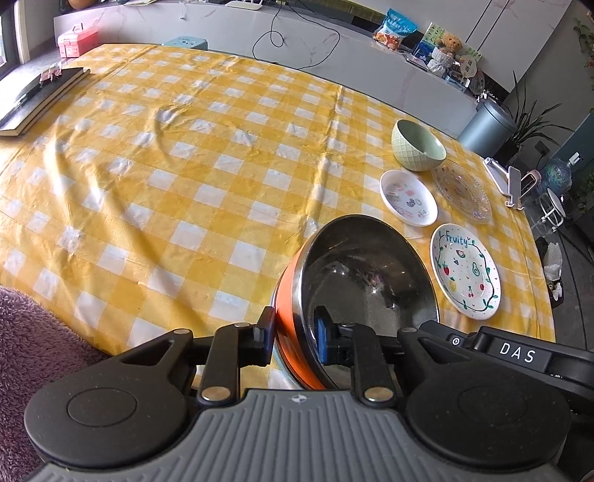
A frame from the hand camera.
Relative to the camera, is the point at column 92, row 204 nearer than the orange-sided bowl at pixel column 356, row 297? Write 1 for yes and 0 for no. 0
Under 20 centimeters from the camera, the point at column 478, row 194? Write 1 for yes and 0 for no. 0
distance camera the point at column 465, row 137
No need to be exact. The depth of the point at column 465, row 137 is 130 centimeters.
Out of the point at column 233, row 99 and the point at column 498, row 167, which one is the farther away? Seen from the camera, of the point at column 233, row 99 and the point at column 498, row 167 the further one is the point at column 498, row 167.
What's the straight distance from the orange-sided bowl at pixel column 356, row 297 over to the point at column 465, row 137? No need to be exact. The distance separating the orange-sided bowl at pixel column 356, row 297 and the point at column 465, row 137 is roughly 160 centimeters.
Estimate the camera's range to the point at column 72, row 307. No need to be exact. The z-distance from the camera to the point at column 72, row 307 is 18 centimeters.
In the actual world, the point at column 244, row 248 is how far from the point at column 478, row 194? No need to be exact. The Euclidean distance from the point at column 244, row 248 to the point at column 478, row 194 measures 44 centimeters.
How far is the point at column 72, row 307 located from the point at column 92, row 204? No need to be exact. The distance separating the point at column 72, row 307 and the point at column 92, row 204 is roughly 11 centimeters.
